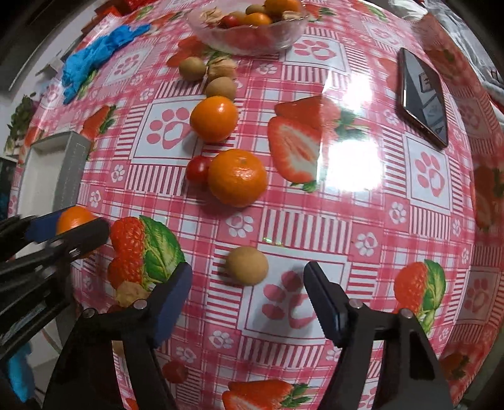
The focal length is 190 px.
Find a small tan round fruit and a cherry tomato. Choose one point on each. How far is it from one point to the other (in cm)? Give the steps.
Small tan round fruit: at (245, 264), depth ≈ 12.0 cm
Cherry tomato: at (197, 171), depth ≈ 12.8 cm
Difference in the image plane ≈ 7.0 cm
Depth difference = 12.8 − 12.0 = 0.8 cm
Distance = √(difference in the image plane² + depth difference²) = √(7.0² + 0.8²) = 7.0 cm
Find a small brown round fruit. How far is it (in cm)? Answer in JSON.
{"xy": [223, 86], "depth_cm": 13.0}
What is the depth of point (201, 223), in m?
0.141
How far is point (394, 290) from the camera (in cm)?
12.1
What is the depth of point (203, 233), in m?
0.140
